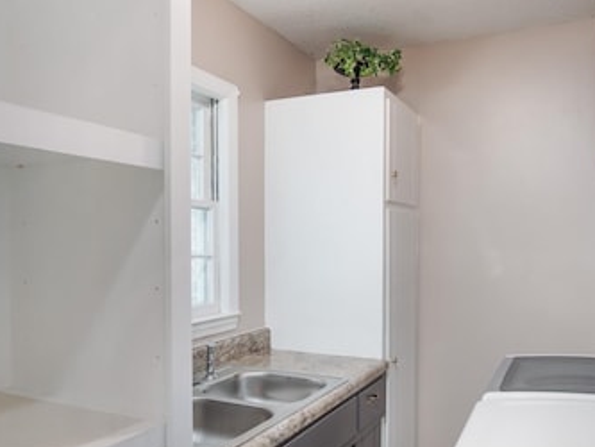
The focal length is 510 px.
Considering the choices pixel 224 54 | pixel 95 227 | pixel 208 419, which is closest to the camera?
pixel 95 227

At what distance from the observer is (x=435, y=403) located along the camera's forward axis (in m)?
2.86

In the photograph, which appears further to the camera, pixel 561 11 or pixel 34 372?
pixel 561 11

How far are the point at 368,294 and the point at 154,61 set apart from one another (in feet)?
5.43

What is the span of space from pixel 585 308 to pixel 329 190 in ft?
4.72

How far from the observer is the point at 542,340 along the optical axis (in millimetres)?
2627

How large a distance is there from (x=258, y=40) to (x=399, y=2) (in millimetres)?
724

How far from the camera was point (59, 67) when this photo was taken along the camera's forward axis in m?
1.17

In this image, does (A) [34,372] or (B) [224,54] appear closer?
(A) [34,372]

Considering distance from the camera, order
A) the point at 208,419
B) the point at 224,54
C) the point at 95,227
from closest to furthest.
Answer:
1. the point at 95,227
2. the point at 208,419
3. the point at 224,54

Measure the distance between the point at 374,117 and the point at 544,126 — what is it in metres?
0.94

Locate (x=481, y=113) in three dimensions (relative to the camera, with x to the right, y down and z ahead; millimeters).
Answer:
(1008, -596, 2770)

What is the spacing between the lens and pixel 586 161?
254 cm

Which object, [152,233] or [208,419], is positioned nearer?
[152,233]

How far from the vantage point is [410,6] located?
7.91ft

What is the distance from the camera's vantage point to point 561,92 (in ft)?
8.52

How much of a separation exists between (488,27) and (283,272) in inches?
65.2

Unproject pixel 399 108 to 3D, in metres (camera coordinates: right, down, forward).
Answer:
(0.52, -0.58, 2.57)

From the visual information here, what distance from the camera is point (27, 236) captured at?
120cm

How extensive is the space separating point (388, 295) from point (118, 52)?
172 cm

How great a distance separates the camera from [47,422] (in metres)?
1.02

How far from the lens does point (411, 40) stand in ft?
9.25

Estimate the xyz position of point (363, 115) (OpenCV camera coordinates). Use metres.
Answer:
(0.32, -0.51, 2.45)
